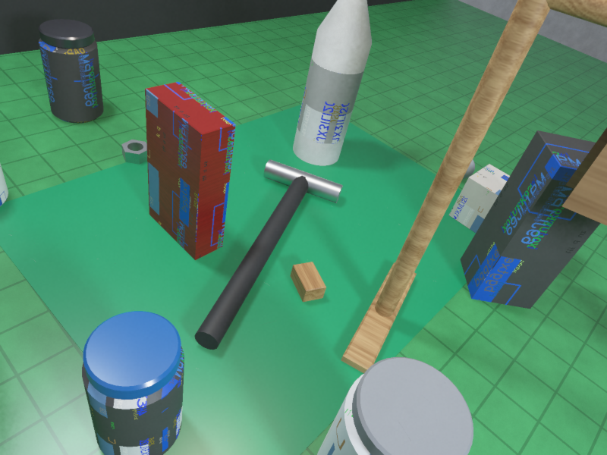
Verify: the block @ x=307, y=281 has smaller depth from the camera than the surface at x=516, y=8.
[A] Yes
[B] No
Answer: [B] No
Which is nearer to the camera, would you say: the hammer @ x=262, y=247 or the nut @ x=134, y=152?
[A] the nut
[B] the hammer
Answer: [B] the hammer
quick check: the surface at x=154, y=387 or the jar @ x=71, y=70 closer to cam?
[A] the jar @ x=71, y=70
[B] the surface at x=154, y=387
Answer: [B] the surface at x=154, y=387
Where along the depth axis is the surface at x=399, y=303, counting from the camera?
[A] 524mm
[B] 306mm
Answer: [A] 524mm
